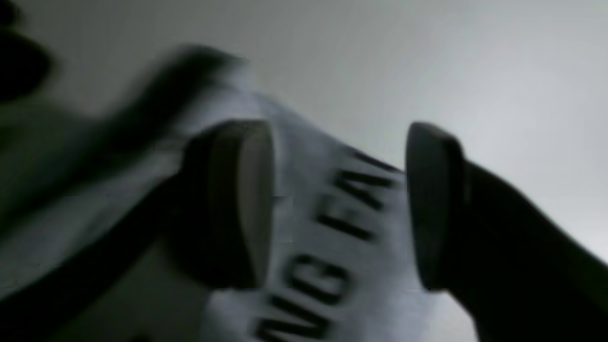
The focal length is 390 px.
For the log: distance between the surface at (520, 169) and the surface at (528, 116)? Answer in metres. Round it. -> around 0.04 m
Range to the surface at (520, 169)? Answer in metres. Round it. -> around 0.27 m
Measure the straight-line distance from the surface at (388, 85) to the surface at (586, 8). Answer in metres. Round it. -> around 0.21 m
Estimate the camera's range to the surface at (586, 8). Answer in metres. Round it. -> around 0.32 m
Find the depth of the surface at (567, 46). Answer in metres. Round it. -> around 0.31 m
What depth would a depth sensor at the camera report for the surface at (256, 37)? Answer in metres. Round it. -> around 0.27 m
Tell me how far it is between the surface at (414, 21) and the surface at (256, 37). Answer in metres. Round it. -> around 0.12 m
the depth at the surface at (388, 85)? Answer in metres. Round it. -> around 0.28 m
